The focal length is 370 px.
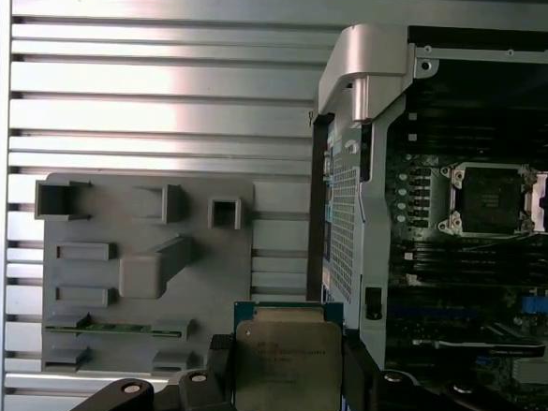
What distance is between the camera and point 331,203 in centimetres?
34.3

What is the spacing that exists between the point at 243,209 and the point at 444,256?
0.207 m

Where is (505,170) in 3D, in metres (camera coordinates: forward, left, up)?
(0.373, -0.231, 0.035)

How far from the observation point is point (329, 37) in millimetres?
392

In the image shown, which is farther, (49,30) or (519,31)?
(49,30)

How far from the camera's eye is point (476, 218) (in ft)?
1.229

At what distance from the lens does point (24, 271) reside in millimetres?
391

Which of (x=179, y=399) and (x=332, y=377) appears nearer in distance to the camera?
(x=179, y=399)

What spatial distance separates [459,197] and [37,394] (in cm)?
49.0

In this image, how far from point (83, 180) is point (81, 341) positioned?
0.170 meters

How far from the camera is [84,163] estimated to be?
0.390m

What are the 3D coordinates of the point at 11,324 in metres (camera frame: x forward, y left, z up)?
(0.391, 0.283, -0.129)

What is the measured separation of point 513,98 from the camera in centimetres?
32.9

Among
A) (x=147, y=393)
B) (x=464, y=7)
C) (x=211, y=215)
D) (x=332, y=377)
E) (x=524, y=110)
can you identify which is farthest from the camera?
(x=464, y=7)

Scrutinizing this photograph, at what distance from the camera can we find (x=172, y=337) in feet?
1.270

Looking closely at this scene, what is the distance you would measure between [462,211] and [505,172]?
5.8cm

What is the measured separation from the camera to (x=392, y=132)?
14.47 inches

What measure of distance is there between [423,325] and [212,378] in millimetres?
283

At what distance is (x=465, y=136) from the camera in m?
0.372

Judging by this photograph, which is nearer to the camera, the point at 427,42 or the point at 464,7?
the point at 427,42

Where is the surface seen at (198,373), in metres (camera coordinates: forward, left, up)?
(0.113, 0.023, -0.051)

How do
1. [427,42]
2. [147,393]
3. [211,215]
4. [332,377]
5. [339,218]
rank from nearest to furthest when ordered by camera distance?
[147,393] → [332,377] → [427,42] → [339,218] → [211,215]
